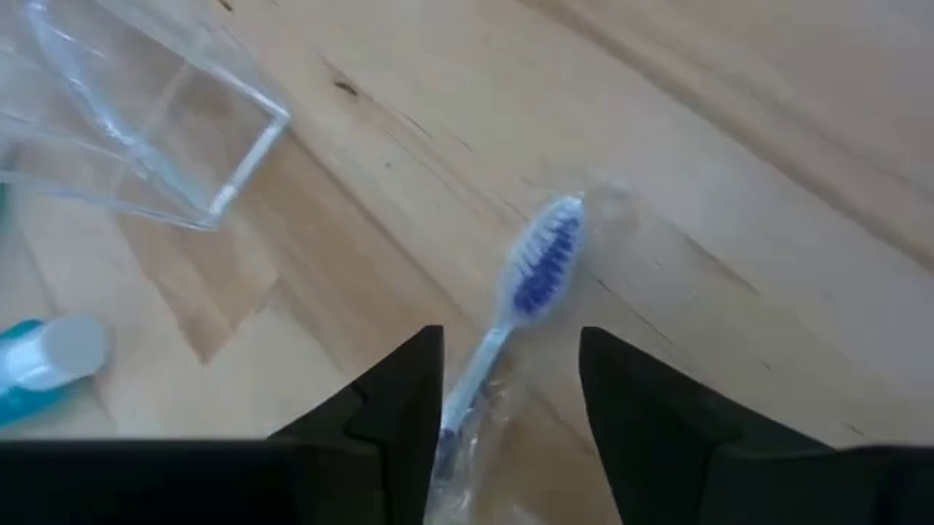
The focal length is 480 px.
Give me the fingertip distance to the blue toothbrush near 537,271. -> 2.1 cm
